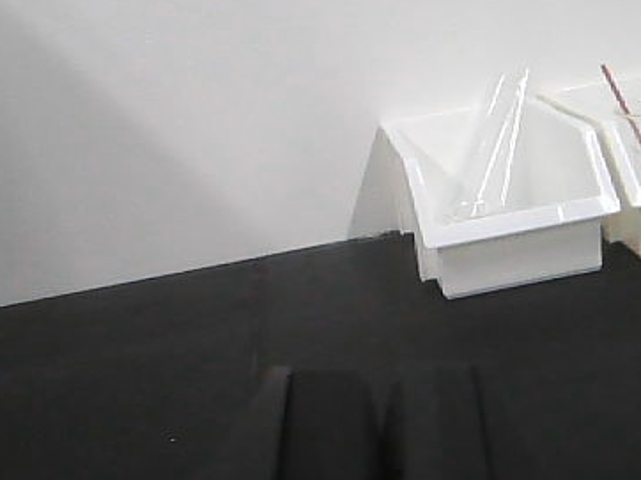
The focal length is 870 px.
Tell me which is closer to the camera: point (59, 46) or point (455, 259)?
point (455, 259)

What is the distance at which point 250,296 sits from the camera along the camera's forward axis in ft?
2.577

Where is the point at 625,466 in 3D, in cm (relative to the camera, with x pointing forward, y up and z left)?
(44.4, -11.6, -15.6)

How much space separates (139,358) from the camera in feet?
2.303

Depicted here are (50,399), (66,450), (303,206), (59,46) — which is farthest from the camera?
(303,206)

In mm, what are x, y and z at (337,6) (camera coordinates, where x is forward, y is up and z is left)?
(831, 225, -16)

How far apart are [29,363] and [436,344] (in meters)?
0.336

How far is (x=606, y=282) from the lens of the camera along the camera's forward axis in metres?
0.665

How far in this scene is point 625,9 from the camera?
33.33 inches

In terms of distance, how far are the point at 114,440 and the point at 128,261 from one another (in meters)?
0.334

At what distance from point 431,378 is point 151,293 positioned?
29.91 inches

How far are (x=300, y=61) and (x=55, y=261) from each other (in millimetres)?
313

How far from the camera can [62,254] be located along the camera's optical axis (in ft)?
2.912

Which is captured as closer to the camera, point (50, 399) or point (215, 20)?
point (50, 399)

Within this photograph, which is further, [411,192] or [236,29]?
[236,29]

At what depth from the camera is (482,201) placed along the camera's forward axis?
85.2cm

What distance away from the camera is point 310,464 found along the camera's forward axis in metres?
0.096

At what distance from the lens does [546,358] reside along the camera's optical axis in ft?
1.873

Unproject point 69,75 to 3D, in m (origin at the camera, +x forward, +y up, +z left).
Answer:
(0.837, 0.156, 0.234)

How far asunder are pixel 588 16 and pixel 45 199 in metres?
0.563

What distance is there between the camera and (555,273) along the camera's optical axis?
0.692 m

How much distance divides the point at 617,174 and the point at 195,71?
1.329 ft

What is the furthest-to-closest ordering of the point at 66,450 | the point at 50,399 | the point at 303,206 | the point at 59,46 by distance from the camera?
the point at 303,206, the point at 59,46, the point at 50,399, the point at 66,450
